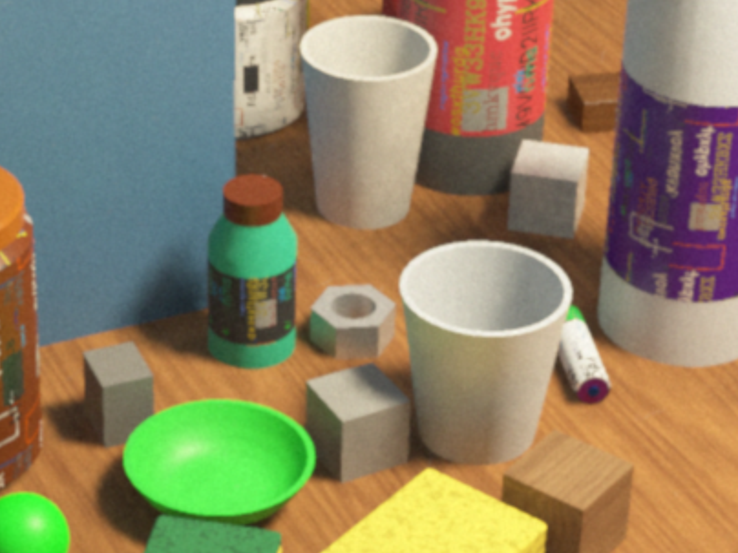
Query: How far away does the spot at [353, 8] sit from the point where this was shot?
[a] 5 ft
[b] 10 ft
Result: a
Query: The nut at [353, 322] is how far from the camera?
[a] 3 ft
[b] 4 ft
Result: b
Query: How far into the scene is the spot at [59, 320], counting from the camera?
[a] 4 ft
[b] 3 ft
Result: a
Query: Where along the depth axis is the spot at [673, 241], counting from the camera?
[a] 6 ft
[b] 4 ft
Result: b
